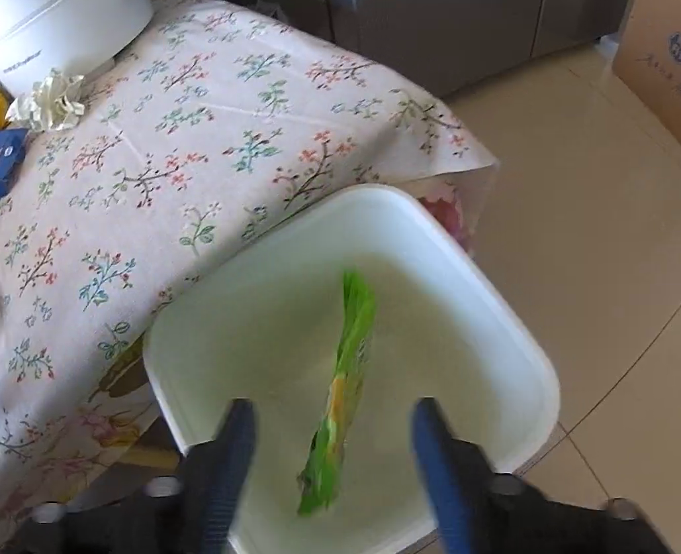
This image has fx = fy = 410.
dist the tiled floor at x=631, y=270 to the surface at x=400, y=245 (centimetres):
44.8
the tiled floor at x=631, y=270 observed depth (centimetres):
51.6
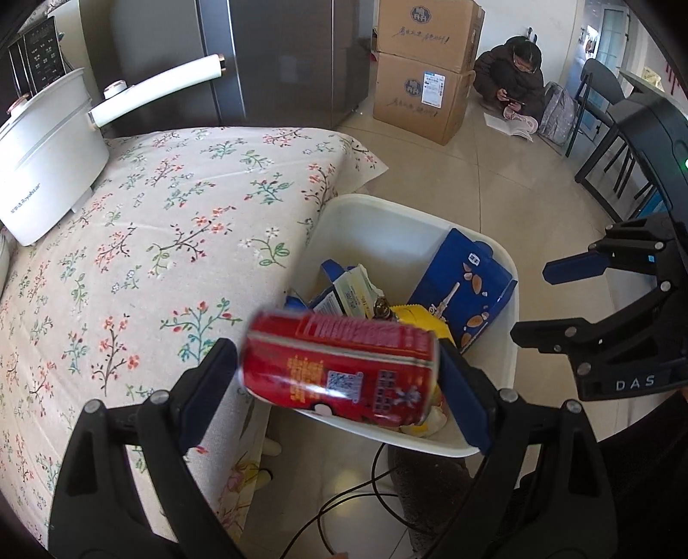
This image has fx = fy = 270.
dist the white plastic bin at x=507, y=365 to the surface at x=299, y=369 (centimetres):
18.7
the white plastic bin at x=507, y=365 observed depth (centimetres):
18.0
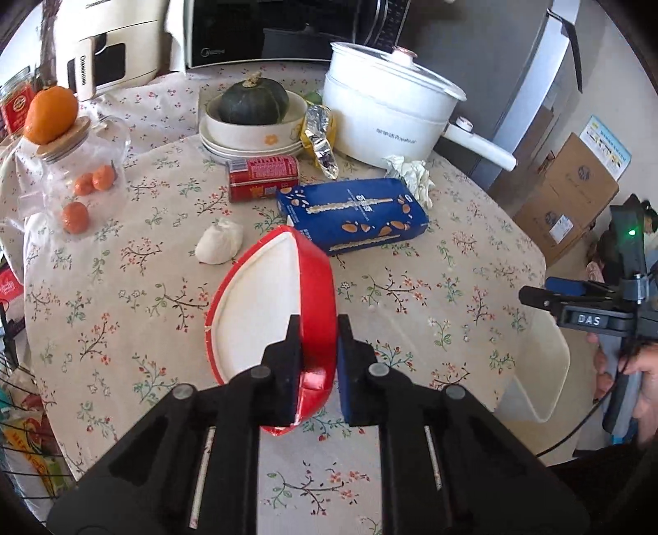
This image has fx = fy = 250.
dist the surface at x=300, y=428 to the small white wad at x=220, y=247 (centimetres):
17.6
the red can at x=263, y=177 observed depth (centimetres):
26.8
